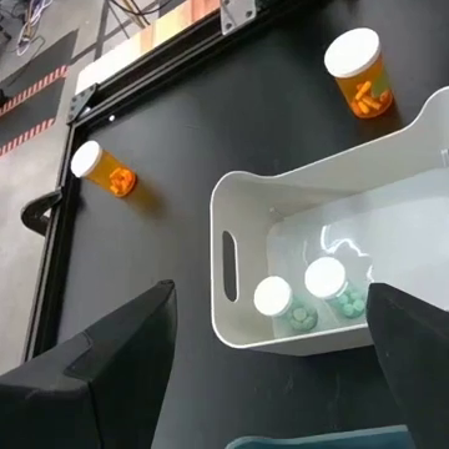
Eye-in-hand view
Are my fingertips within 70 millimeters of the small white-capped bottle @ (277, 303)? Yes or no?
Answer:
no
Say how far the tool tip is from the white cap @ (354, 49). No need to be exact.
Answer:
282 millimeters
